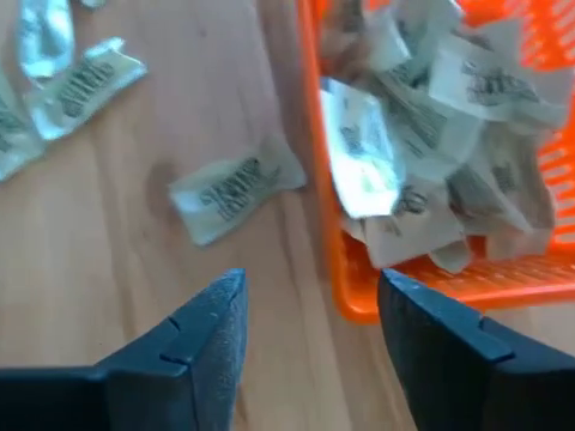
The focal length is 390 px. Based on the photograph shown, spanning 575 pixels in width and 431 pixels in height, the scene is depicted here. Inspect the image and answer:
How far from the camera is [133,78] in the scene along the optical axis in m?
0.20

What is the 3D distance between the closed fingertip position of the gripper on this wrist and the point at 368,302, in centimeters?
2.6

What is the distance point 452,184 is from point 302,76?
91 mm

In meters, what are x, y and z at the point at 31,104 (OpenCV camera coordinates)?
(-0.133, -0.057, 0.198)

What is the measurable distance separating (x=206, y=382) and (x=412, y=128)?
122 mm

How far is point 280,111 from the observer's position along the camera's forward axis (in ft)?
0.64

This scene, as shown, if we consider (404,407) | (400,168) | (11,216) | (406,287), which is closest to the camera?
(406,287)

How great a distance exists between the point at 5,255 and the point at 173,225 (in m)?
0.09

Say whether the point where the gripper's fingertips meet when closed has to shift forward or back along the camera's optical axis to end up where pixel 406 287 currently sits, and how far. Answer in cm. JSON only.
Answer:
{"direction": "back", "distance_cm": 1.8}

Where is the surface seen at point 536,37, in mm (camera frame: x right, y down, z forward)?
(108, -77, 170)

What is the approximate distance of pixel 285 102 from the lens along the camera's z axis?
196mm

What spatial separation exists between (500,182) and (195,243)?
0.458 ft

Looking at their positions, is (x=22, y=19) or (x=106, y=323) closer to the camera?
(x=106, y=323)

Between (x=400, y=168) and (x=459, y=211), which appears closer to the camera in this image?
(x=400, y=168)

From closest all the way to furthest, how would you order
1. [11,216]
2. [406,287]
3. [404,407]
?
[406,287] → [404,407] → [11,216]

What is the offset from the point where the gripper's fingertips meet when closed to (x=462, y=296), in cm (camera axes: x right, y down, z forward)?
(4.7, 0.6, 1.4)

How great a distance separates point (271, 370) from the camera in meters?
0.18

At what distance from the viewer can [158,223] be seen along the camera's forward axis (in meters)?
0.19

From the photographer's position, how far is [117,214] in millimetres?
192

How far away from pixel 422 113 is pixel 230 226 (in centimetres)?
9.7

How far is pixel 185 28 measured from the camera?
0.677ft

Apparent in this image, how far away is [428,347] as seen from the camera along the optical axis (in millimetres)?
78

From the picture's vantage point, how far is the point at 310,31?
13.9cm

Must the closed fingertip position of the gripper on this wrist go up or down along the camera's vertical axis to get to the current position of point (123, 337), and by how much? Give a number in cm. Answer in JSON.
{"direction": "down", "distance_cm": 3.8}

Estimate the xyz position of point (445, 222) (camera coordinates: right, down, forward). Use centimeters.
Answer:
(6.2, 0.3, 15.4)

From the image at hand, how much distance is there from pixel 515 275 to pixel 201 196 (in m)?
0.14

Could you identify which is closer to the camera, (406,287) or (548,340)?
(406,287)
